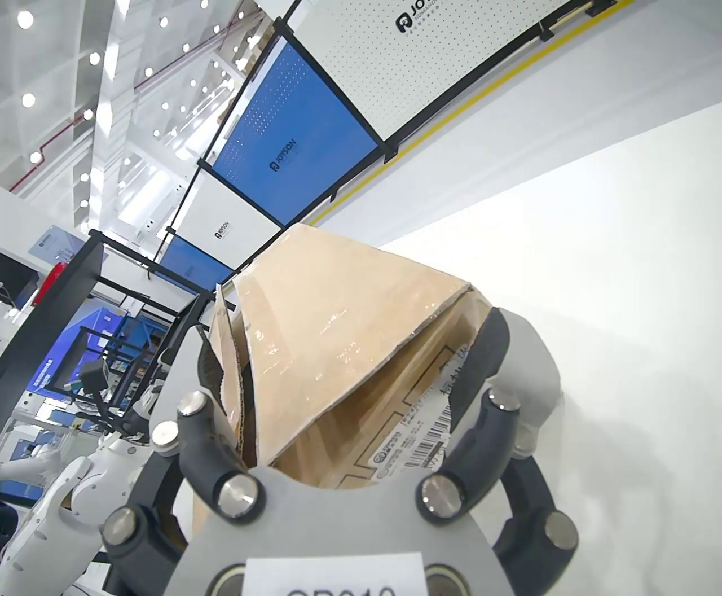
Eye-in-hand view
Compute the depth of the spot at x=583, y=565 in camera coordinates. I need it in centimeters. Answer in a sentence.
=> Its depth is about 15.1 centimeters.
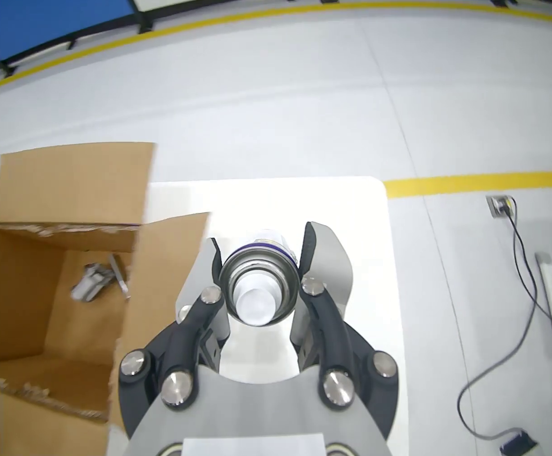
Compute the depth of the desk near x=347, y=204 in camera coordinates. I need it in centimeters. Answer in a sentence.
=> Its depth is about 43.9 centimeters.
